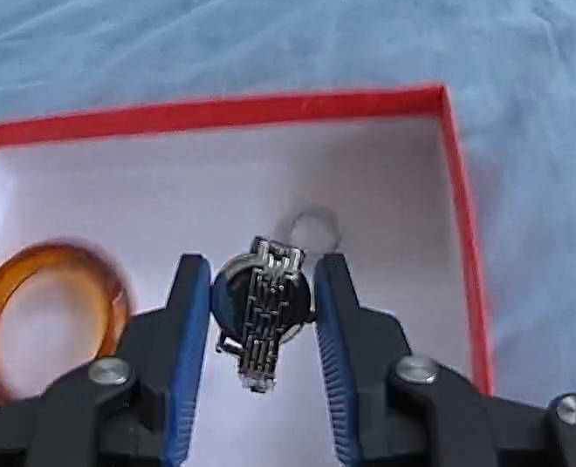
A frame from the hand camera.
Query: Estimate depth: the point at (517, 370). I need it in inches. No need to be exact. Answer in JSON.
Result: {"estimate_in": 7}
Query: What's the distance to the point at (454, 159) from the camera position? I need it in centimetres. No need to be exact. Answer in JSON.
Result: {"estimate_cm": 17}
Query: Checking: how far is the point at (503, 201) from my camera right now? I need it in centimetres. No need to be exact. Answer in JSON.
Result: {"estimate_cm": 19}
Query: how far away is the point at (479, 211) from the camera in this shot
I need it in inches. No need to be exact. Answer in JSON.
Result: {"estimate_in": 8}
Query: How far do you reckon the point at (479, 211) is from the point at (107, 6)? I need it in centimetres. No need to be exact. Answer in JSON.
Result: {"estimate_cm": 24}
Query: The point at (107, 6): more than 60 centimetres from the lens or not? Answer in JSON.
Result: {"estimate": false}
